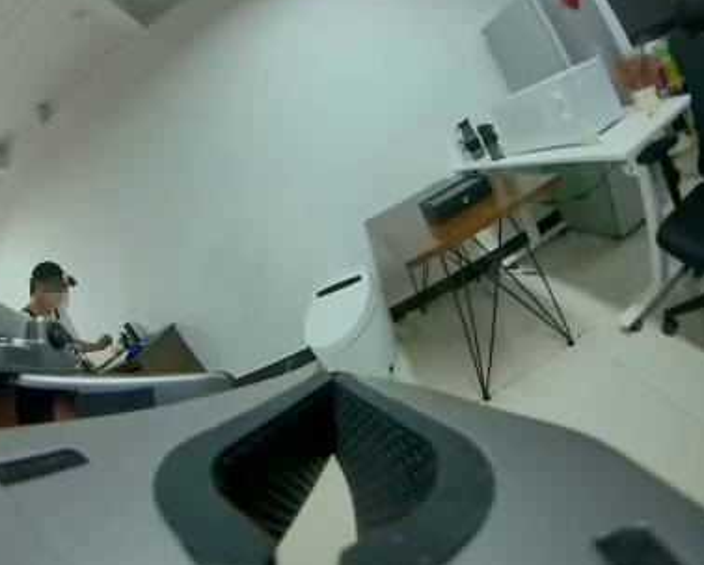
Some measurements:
Seen from the camera, pixel (332, 6) lies at a depth of 125 centimeters.
The distance from the camera to pixel (112, 312) is 183 centimeters.
Seen from the camera, pixel (97, 299) lies at a depth of 179 centimeters.
The z-distance from the camera to pixel (528, 263) is 169 centimeters.
The distance from the camera to pixel (377, 304) comes out to 148 centimeters.
The range from the camera to pixel (230, 358) is 200 centimeters.
The camera sees pixel (200, 357) at a depth of 199 centimeters.
